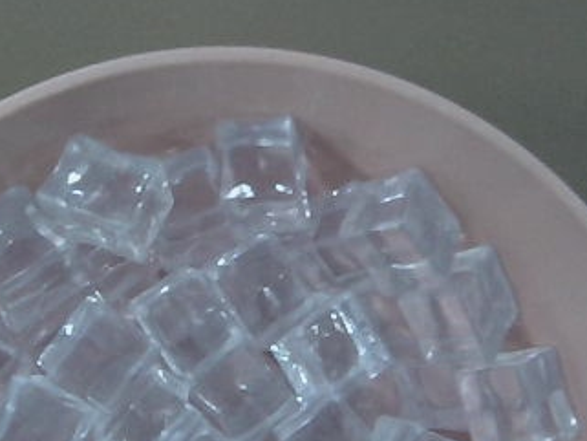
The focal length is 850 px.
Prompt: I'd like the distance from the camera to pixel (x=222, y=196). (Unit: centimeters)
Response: About 22.1 cm from the camera.

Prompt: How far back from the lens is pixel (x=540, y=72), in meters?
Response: The camera is 0.303 m from pixel (x=540, y=72).

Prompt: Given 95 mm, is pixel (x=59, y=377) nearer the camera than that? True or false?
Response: false

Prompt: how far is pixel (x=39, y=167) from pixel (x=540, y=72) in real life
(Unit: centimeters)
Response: Approximately 18.3 cm.

